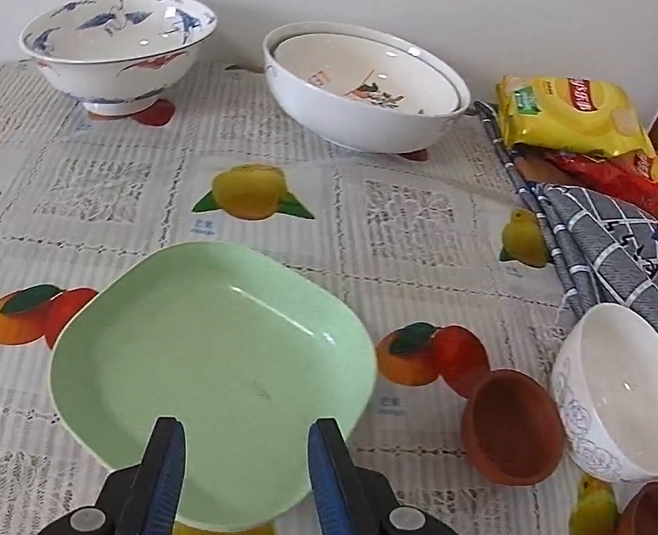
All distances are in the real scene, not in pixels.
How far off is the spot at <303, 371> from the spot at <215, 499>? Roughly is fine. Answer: 8cm
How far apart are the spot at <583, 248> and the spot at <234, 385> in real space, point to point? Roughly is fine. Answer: 30cm
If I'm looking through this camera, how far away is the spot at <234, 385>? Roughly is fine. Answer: 23cm
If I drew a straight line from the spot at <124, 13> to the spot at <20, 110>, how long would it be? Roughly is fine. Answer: 15cm
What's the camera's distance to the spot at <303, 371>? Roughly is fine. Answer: 25cm
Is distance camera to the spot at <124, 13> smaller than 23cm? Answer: No
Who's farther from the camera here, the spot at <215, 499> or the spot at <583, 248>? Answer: The spot at <583, 248>
